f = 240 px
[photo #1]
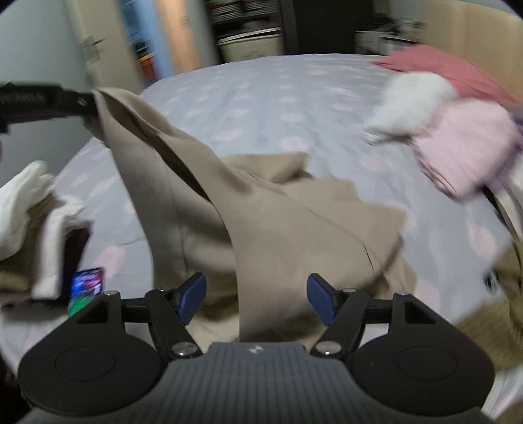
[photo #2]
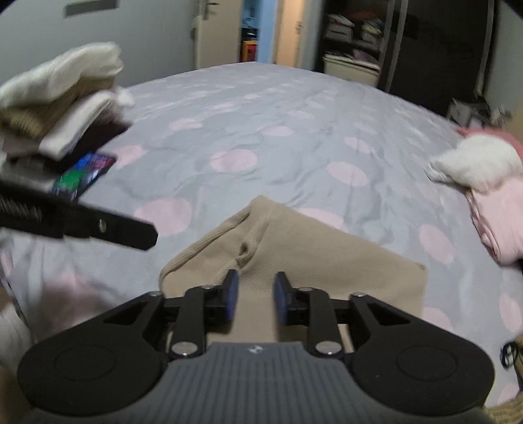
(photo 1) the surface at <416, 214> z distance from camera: 0.33 m
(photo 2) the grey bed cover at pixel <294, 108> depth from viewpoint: 0.62 m
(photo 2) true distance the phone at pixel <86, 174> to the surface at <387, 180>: 0.50 m
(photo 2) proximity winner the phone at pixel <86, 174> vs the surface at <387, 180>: the phone at pixel <86, 174>
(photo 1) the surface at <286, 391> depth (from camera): 0.04 m
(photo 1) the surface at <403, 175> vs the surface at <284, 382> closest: the surface at <284, 382>
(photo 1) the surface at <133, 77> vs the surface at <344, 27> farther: the surface at <133, 77>
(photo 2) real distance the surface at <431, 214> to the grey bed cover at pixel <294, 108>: 0.46 m
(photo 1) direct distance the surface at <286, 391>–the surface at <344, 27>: 2.46 m
